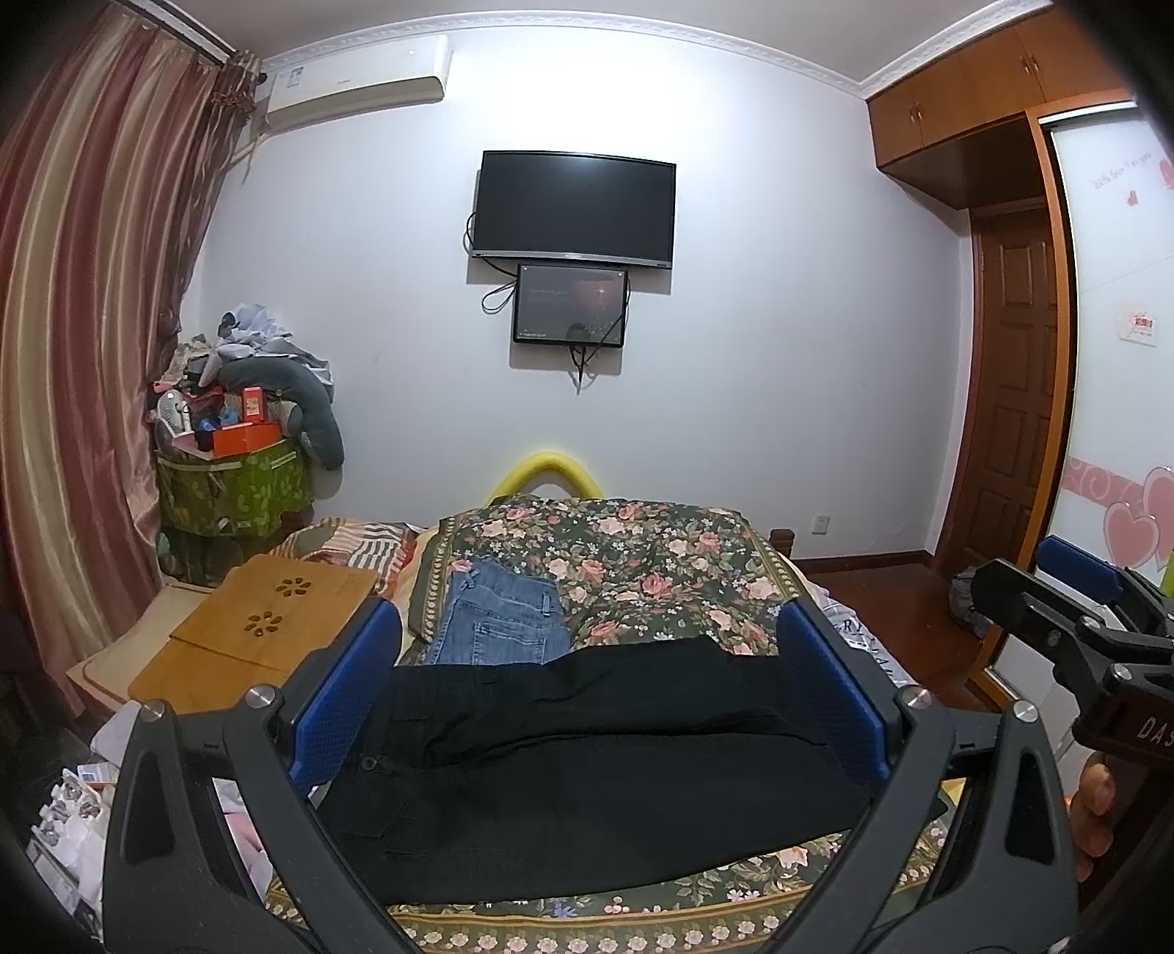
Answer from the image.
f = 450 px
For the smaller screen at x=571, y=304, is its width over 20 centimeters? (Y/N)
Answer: Y
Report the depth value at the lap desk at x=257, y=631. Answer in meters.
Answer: From the lens, the lap desk at x=257, y=631 is about 0.589 meters away.
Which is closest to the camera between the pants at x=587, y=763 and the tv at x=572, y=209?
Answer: Between the pants at x=587, y=763 and the tv at x=572, y=209, the one more in the foreground is the pants.
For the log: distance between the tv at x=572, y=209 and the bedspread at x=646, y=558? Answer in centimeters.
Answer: From the tv at x=572, y=209 to the bedspread at x=646, y=558 it is 124.6 centimeters.
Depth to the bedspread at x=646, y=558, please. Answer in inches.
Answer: From where the picture was taken, the bedspread at x=646, y=558 is about 36.3 inches away.
